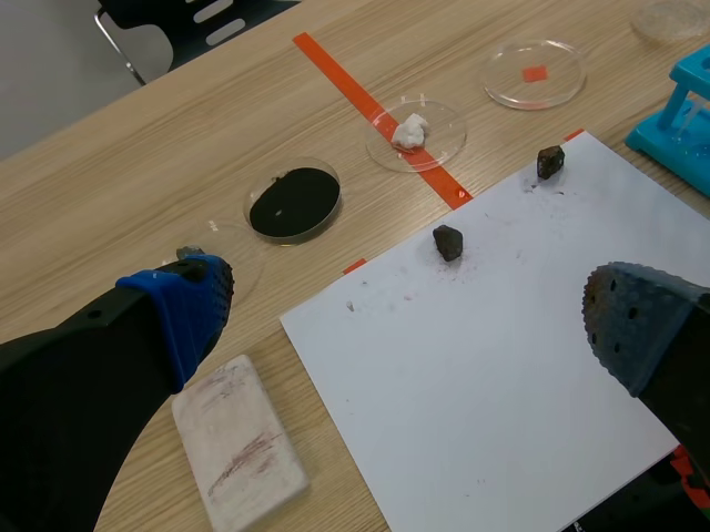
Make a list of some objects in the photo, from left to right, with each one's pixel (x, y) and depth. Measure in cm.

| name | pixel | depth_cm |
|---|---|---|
| dark rock | [182, 253] | 35.9 |
| petri dish | [236, 244] | 38.1 |
| petri dish | [296, 200] | 39.0 |
| black powder | [297, 201] | 38.9 |
| white rock | [412, 134] | 38.8 |
| petri dish | [446, 137] | 39.5 |
| dark rock | [448, 241] | 31.9 |
| white paper sheet | [456, 367] | 29.1 |
| petri dish | [525, 74] | 41.5 |
| dark rock | [550, 160] | 33.7 |
| blue test tube rack | [682, 146] | 32.3 |

